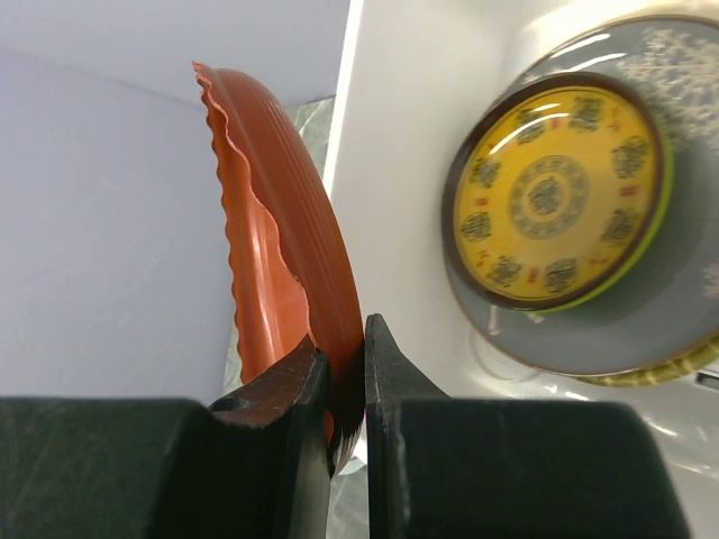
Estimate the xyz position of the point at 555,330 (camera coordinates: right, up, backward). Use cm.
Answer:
(11.2, -3.8, -26.4)

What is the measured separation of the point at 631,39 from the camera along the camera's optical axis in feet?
0.84

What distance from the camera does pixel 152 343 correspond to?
2.469ft

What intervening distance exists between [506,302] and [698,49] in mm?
170

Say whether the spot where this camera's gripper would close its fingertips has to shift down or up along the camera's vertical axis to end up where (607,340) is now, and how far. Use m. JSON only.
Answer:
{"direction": "down", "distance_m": 0.022}

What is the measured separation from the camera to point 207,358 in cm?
81.5

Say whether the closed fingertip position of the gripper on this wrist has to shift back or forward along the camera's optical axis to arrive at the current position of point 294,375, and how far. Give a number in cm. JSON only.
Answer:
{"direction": "back", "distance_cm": 5.9}

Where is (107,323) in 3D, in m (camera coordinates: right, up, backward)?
(-0.421, -0.092, -0.707)

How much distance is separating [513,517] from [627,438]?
0.037 ft

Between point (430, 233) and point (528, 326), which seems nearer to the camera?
point (528, 326)

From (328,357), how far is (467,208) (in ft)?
0.82

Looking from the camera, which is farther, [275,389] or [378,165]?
[378,165]

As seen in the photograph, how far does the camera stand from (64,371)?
67.8 centimetres

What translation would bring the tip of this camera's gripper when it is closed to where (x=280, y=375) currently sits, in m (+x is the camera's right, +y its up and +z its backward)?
(-0.013, -0.004, 0.059)

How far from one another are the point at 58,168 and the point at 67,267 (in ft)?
0.48

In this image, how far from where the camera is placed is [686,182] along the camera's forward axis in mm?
219

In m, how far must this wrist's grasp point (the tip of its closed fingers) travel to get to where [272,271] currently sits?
0.06

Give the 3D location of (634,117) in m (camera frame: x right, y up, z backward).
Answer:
(0.146, 0.082, -0.240)

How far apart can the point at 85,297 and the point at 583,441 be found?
796mm

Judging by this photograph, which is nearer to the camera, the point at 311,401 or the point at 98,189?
the point at 311,401

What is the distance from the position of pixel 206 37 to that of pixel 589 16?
1.329 feet

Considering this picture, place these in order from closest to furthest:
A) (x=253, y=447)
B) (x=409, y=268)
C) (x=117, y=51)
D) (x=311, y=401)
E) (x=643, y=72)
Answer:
1. (x=253, y=447)
2. (x=311, y=401)
3. (x=643, y=72)
4. (x=409, y=268)
5. (x=117, y=51)

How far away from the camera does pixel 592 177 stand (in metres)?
0.26

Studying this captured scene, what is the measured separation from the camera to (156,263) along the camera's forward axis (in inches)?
29.22

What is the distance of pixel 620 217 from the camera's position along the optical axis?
0.792 feet

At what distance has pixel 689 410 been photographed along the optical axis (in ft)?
0.83

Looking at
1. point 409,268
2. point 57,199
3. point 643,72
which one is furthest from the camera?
point 57,199
